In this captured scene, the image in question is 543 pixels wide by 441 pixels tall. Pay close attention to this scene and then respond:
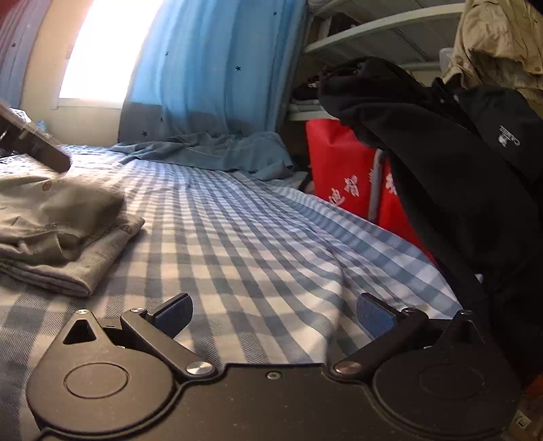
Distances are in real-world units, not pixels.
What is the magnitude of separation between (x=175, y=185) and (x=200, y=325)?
481mm

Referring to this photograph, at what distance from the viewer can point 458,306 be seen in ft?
0.77

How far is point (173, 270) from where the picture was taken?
21.4 cm

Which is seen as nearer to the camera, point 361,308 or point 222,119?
point 361,308

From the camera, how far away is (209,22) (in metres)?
1.08

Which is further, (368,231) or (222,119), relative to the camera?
(222,119)

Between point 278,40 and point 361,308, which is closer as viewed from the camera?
point 361,308

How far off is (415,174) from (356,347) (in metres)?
0.25

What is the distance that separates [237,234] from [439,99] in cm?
47.5

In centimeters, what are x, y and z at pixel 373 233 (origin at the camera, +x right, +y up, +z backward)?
(17.9, -0.1, -44.1)

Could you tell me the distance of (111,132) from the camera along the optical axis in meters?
1.12

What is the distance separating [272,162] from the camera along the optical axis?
1110 mm

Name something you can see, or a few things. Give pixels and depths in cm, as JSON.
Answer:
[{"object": "blue-checked bed", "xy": [257, 244], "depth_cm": 33.3}, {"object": "black jacket", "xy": [451, 176], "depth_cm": 26.5}, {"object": "red bag", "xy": [343, 169], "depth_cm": 53.1}]

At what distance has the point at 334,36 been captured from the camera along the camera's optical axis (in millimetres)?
1026

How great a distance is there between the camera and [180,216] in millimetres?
366

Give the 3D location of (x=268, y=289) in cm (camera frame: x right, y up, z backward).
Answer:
(-0.6, -5.1, -22.6)

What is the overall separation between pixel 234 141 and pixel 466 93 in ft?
3.68

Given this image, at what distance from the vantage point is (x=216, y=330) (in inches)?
6.13
